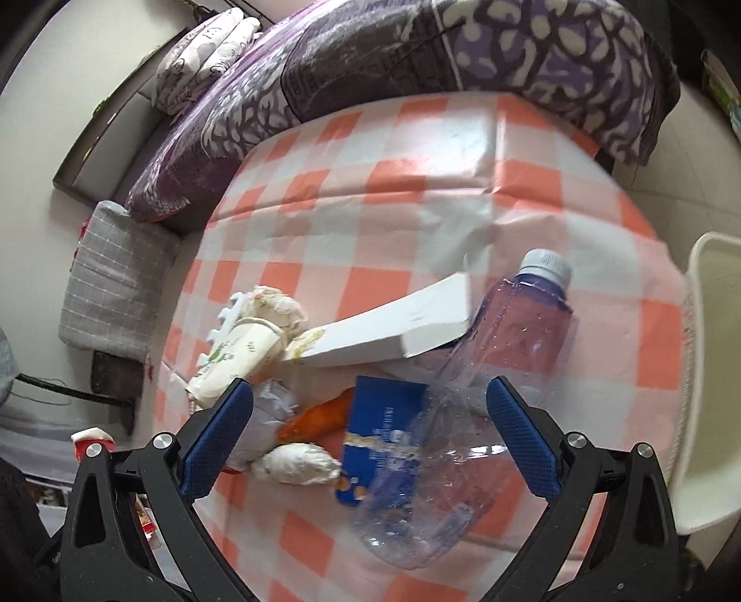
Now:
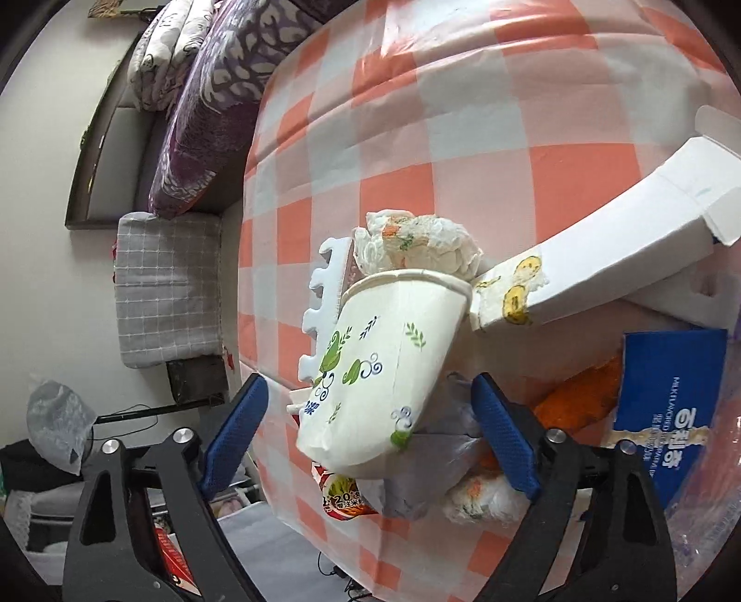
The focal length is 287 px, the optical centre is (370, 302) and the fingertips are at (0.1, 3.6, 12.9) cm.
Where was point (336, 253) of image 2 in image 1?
[239, 302]
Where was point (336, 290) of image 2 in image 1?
[231, 323]
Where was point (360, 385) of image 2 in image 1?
[222, 363]
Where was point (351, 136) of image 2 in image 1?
[271, 231]
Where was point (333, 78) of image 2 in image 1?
[279, 181]
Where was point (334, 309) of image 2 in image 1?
[226, 332]
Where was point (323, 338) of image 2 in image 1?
[215, 345]
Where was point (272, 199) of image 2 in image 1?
[218, 252]
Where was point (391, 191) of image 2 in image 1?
[279, 274]
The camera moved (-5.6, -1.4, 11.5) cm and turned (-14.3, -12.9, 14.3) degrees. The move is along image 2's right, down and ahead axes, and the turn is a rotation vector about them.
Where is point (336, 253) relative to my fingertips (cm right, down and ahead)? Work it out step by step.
Same point in image 1: (239, 302)
Lens distortion: too large to triangulate
Estimated depth ≈ 17.4 cm
Right of the camera = (x - centre x) × depth / focal length = (336 - 370) × 17.4 / 287 = -2.1 cm
Down from the camera = (y - centre y) × depth / focal length = (253 - 302) × 17.4 / 287 = -3.0 cm
Offset = (right, down, depth) - fingertips = (-2.1, -3.0, 17.4) - (0.1, 3.6, 12.9) = (-2.2, -6.6, 4.5) cm
Between the fingers? no
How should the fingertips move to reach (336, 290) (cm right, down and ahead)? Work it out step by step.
Same point in image 1: (231, 323)
Lens distortion: too large to triangulate
Estimated depth ≈ 16.1 cm
Right of the camera = (x - centre x) × depth / focal length = (336 - 370) × 16.1 / 287 = -1.9 cm
Down from the camera = (y - centre y) × depth / focal length = (290 - 302) × 16.1 / 287 = -0.7 cm
Offset = (right, down, depth) - fingertips = (-1.9, -0.7, 16.1) - (0.1, 3.6, 12.9) = (-2.0, -4.3, 3.2) cm
Between the fingers? no
